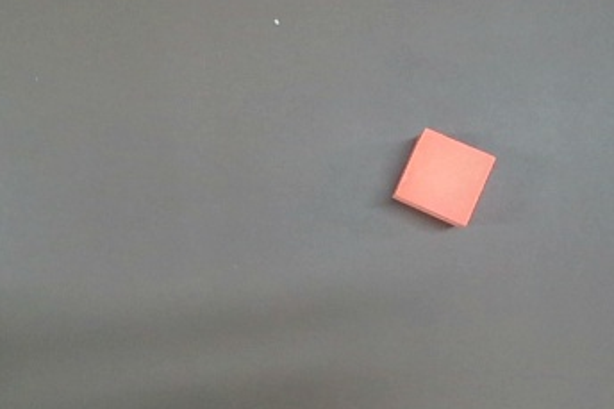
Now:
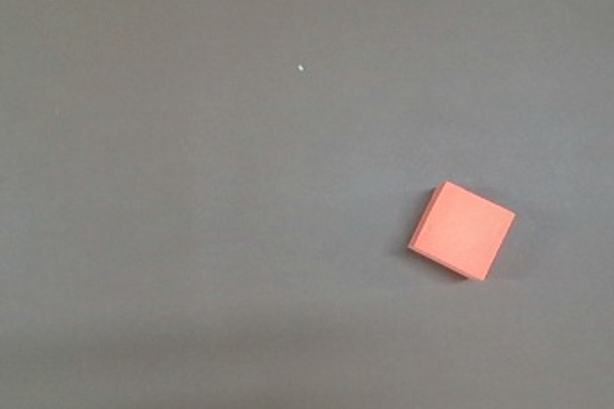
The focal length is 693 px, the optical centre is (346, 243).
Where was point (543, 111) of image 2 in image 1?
[523, 53]
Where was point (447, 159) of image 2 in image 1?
[427, 106]
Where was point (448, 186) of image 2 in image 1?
[428, 133]
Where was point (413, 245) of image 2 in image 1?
[396, 195]
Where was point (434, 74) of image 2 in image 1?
[411, 21]
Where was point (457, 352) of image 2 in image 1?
[446, 300]
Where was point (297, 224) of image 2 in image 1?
[280, 179]
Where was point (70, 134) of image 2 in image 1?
[51, 101]
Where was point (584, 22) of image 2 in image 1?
out of view
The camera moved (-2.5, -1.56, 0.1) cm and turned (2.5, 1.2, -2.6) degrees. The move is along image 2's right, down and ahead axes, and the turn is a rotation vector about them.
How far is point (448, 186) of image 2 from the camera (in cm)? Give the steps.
In image 1: (428, 133)
Lens distortion: small
Corrected for the turn = (428, 133) rotated by (-2.5, -1.2, 2.6) degrees = (417, 167)
Shift in x = 417 − 448 = -31 px
Pixels from centre = 417 − 346 = 71 px
Depth = (focal length × move right − pixels from centre × move ahead) / shift = (693 × (-2.5) − 71 × 0.1) / (-31) = (-1732.5 − 7.1) / (-31) = -1739.6 / (-31) = 56.1 cm
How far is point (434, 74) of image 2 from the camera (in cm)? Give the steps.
In image 1: (411, 21)
Lens distortion: small
Corrected for the turn = (411, 21) rotated by (-2.5, -1.2, 2.6) degrees = (405, 57)
Shift in x = 405 − 434 = -29 px
Pixels from centre = 405 − 346 = 59 px
Depth = (focal length × move right − pixels from centre × move ahead) / shift = (693 × (-2.5) − 59 × 0.1) / (-29) = (-1732.5 − 5.9) / (-29) = -1738.4 / (-29) = 59.9 cm
